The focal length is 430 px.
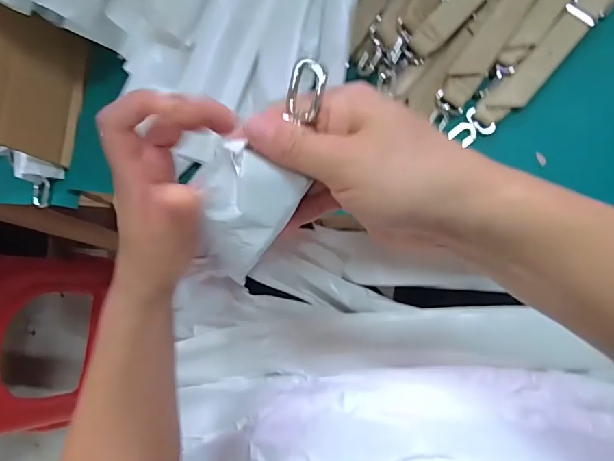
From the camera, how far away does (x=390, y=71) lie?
0.389 m

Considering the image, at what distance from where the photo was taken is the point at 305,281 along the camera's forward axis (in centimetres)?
51.6

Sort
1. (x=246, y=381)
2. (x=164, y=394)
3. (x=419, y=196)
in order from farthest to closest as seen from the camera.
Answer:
(x=246, y=381) → (x=164, y=394) → (x=419, y=196)

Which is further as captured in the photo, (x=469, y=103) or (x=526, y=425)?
(x=469, y=103)

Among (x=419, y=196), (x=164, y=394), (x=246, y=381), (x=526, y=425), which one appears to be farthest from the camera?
(x=246, y=381)

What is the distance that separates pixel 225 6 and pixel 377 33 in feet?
0.445

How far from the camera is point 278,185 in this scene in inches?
8.30

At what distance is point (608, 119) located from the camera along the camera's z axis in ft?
1.252

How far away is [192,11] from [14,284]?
63.5cm

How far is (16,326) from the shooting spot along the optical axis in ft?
3.622

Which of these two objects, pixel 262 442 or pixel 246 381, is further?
pixel 246 381

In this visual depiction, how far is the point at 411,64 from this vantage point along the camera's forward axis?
38.8 cm

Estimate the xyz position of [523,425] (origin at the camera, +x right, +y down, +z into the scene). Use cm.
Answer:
(16.3, 14.7, 34.1)

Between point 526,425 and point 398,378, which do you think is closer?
point 526,425

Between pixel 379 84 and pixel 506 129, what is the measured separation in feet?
0.383

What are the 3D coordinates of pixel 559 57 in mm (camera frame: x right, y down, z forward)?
(219, -151, 384)

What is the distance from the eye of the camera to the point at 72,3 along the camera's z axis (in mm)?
356

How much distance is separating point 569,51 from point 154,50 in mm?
361

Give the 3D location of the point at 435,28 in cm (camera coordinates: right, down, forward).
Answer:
(11.2, -17.7, 38.0)

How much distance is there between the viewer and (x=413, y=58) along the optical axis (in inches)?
15.21

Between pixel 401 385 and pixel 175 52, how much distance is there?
1.132 ft

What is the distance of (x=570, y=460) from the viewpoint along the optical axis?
1.087 feet

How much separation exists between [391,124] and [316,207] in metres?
0.065
